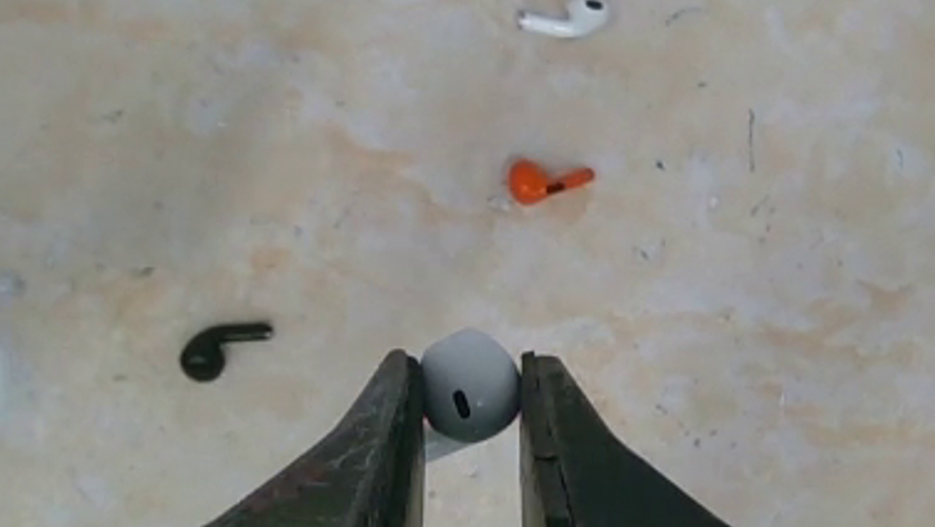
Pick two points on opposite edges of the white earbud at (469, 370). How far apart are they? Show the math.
Actual span: about 1.6 cm
Endpoints: (466, 329), (475, 440)
Span in pixels = sqrt((475 - 466)^2 + (440 - 329)^2) = 111 px
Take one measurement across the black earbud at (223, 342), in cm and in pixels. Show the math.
Actual span: about 2.8 cm
Endpoints: (184, 373), (251, 322)
Span in pixels = sqrt((251 - 184)^2 + (373 - 322)^2) = 84 px
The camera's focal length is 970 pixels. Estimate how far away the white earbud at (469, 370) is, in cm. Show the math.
Distance = focal length * actual span / span in pixels = 970 * 1.6 / 111 = 14.0 cm
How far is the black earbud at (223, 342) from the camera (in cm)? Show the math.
Distance = focal length * actual span / span in pixels = 970 * 2.8 / 84 = 32.3 cm
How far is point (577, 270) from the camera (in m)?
0.365
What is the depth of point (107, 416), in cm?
33.2
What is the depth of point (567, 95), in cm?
36.1
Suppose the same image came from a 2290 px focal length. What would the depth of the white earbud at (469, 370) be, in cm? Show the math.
Distance = focal length * actual span / span in pixels = 2290 * 1.6 / 111 = 33.0 cm
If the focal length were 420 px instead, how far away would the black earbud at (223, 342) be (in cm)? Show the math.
Distance = focal length * actual span / span in pixels = 420 * 2.8 / 84 = 14.0 cm
